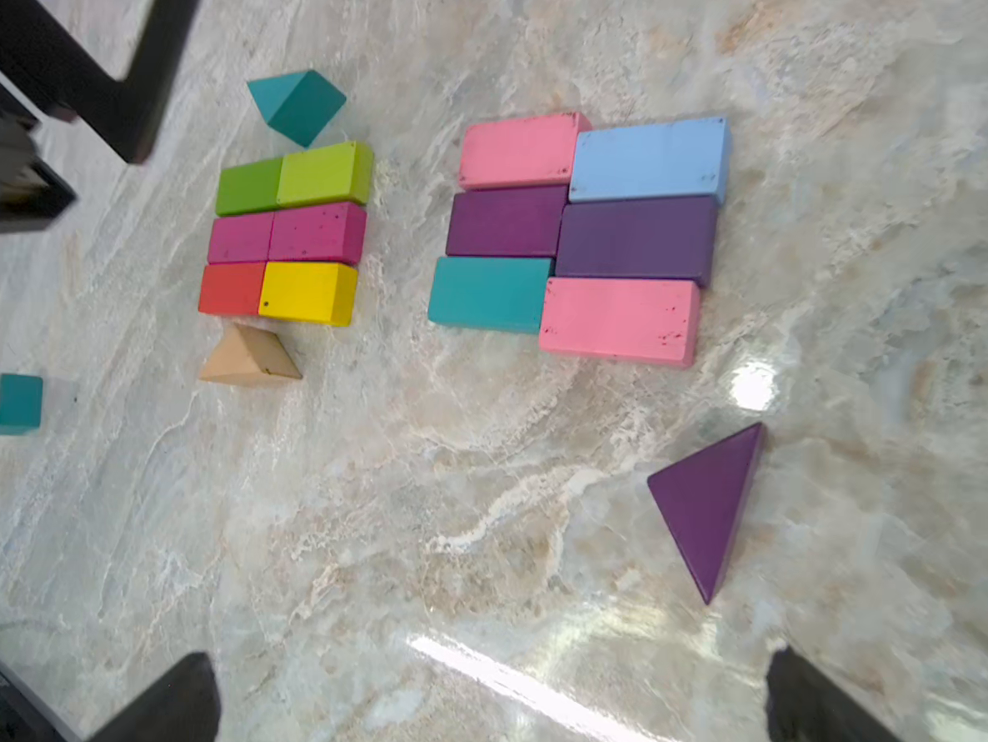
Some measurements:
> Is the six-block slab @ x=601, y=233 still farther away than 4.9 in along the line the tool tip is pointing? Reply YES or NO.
YES
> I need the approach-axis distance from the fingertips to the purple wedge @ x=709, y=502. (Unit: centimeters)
That'd be 8.3 cm.
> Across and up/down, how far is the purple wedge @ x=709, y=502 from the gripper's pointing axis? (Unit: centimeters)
To line the gripper up with the purple wedge @ x=709, y=502 in its own frame, it should move 6.7 cm to the right and 3.3 cm down.
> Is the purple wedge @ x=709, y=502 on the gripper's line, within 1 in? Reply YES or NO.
NO
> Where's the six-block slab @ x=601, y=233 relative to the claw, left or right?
It's right for the six-block slab @ x=601, y=233.
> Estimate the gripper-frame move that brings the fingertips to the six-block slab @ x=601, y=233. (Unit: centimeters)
Go 4.0 cm to the right, 2.8 cm up and 16.8 cm forward.
